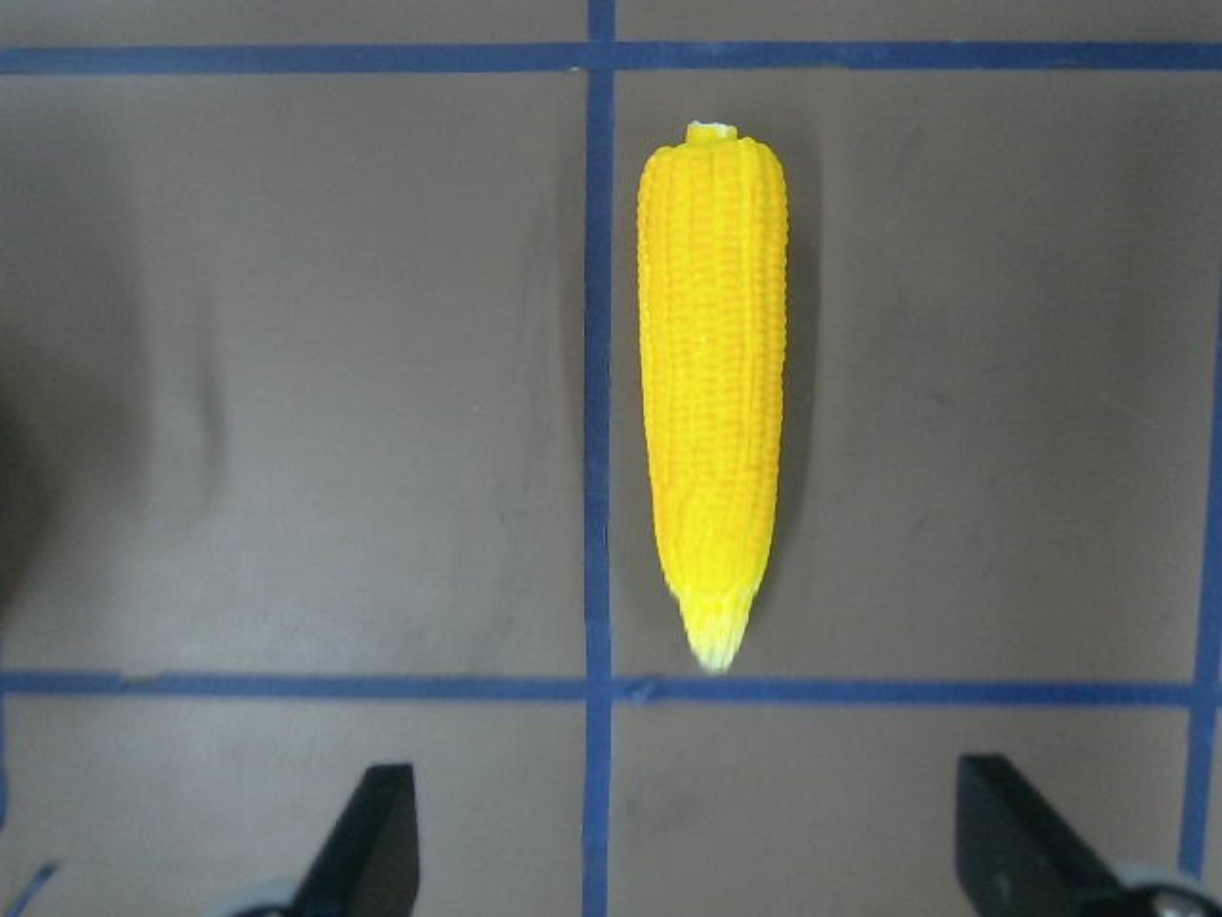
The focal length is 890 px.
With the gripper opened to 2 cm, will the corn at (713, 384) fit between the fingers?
No.
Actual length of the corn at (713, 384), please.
Looks like 18.6 cm.
